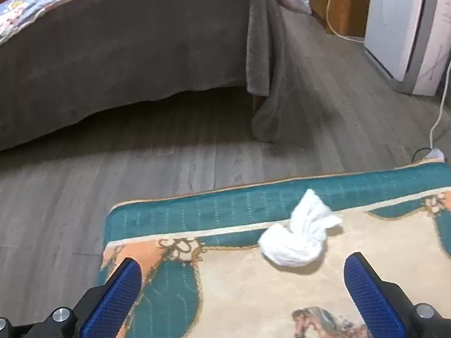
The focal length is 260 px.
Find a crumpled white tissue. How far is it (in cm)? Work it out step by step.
Pixel: (297, 242)
Edges: (288, 222), (321, 256)
Size in the image = √((321 - 288)² + (256 - 222)²) = 47 px
Physical size ≈ 5.1 cm
Distance = focal length · physical size / size in the image = 260 · 5.1 / 47 = 28.2 cm
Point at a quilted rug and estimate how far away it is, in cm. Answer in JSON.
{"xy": [244, 330], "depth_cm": 22.5}
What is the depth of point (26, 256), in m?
0.517
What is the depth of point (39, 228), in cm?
57.2
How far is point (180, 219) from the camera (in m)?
0.291
